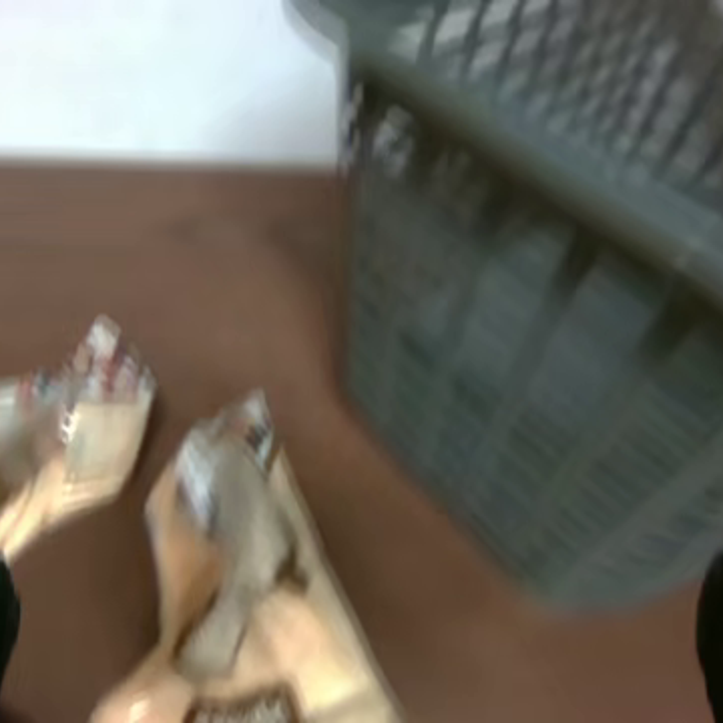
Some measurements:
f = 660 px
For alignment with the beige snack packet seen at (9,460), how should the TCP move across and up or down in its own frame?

The gripper should go 178 mm to the left and 140 mm down.

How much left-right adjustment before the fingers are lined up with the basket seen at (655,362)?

Probably 105 mm to the right.

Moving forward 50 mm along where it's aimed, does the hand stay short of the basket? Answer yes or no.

Yes

